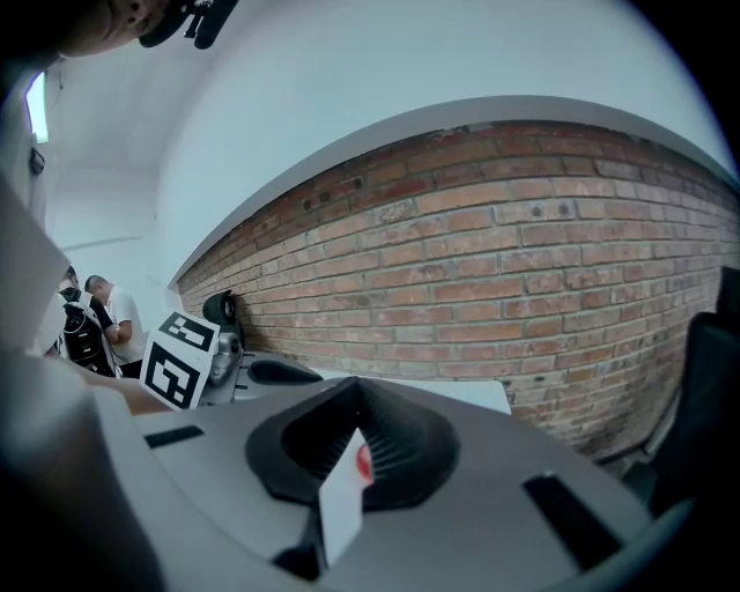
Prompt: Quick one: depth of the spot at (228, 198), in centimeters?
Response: 48.8

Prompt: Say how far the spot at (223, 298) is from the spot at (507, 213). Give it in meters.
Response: 1.093

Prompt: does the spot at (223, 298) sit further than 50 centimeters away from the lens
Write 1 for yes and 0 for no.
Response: 1

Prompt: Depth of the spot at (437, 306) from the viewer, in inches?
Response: 17.4

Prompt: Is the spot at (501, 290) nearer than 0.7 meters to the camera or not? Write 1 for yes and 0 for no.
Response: 1

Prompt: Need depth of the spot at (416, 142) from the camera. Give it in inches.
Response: 14.2

